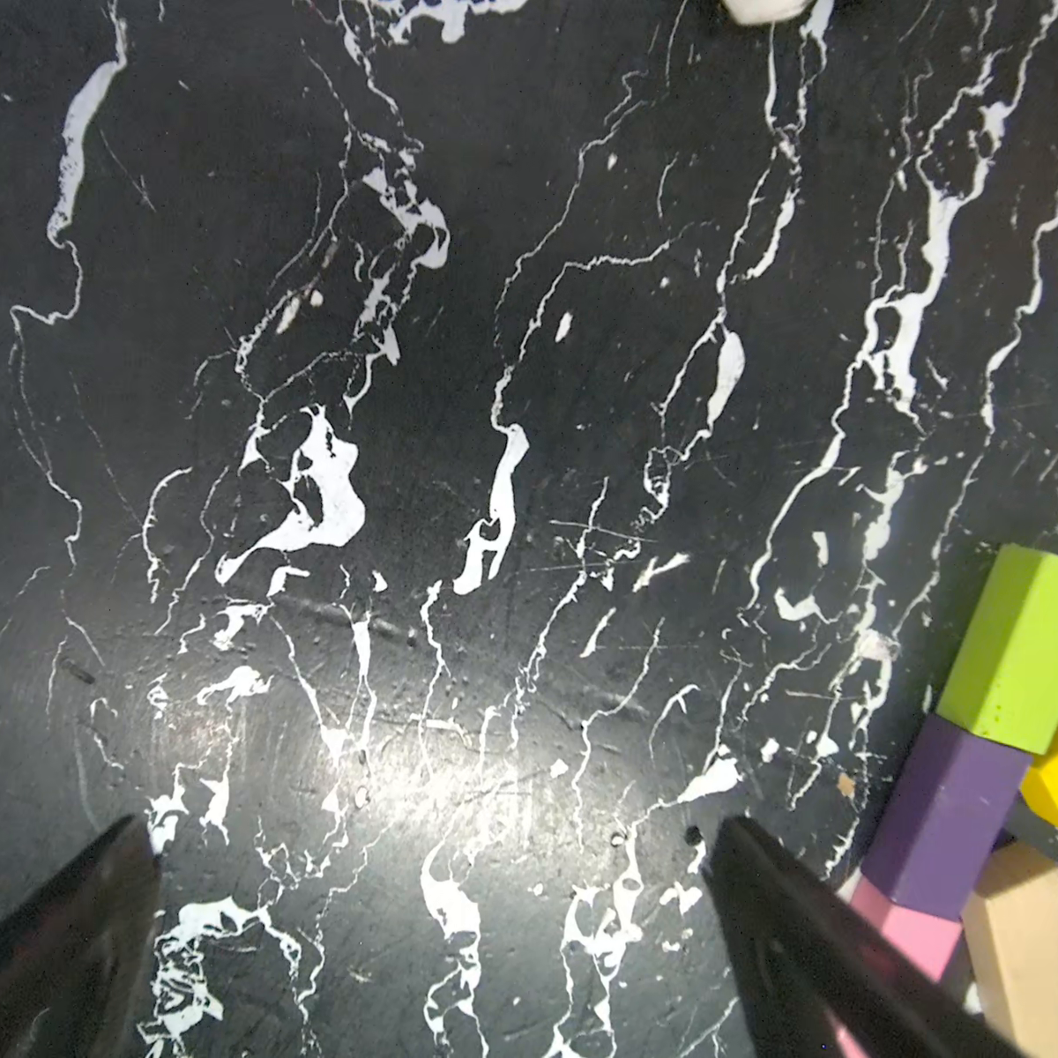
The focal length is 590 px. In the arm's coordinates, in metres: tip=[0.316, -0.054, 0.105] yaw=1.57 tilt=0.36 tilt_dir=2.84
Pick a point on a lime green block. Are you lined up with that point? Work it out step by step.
Lime green block: pixel (1046, 597)
Where the gripper would land: (410, 646)
Gap right in the picture ≈ 0.204 m
Gap up in the picture ≈ 0.014 m
Picture right, in the arm's axes = (cos(yaw), sin(yaw)) = (cos(1.57), sin(1.57)) = (0.001, 1.000)
Picture up, in the arm's axes = (-sin(yaw), cos(yaw)) = (-1.000, 0.001)
Move = gap right × picture right + gap up × picture up = 0.204 × (0.001, 1.000) + 0.014 × (-1.000, 0.001) = (-0.014, 0.204) m
New position = tip + move = (0.316, -0.054) + (-0.014, 0.204) = (0.302, 0.150) m
Length of the move = √((-0.014)² + 0.204²) = 0.204 m
Lined up (within 0.02 m)? 0.204 ≥ 0.02, so no
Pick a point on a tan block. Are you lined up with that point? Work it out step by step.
Tan block: pixel (1017, 916)
Where the gripper would land: (410, 646)
Gap right in the picture ≈ 0.213 m
Gap up in the picture ≈ -0.096 m
Picture right, in the arm's axes = (cos(yaw), sin(yaw)) = (cos(1.57), sin(1.57)) = (0.001, 1.000)
Picture up, in the arm's axes = (-sin(yaw), cos(yaw)) = (-1.000, 0.001)
Move = gap right × picture right + gap up × picture up = 0.213 × (0.001, 1.000) + (-0.096) × (-1.000, 0.001) = (0.096, 0.213) m
New position = tip + move = (0.316, -0.054) + (0.096, 0.213) = (0.412, 0.159) m
Length of the move = √(0.096² + 0.213²) = 0.234 m
Lined up (within 0.02 m)? 0.234 ≥ 0.02, so no
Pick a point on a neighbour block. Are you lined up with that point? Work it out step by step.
Neighbour block: pixel (951, 799)
Where the gripper would land: (410, 646)
Gap right in the picture ≈ 0.181 m
Gap up in the picture ≈ -0.051 m
Picture right, in the arm's axes = (cos(yaw), sin(yaw)) = (cos(1.57), sin(1.57)) = (0.001, 1.000)
Picture up, in the arm's axes = (-sin(yaw), cos(yaw)) = (-1.000, 0.001)
Move = gap right × picture right + gap up × picture up = 0.181 × (0.001, 1.000) + (-0.051) × (-1.000, 0.001) = (0.051, 0.181) m
New position = tip + move = (0.316, -0.054) + (0.051, 0.181) = (0.367, 0.127) m
Length of the move = √(0.051² + 0.181²) = 0.188 m
Lined up (within 0.02 m)? 0.188 ≥ 0.02, so no
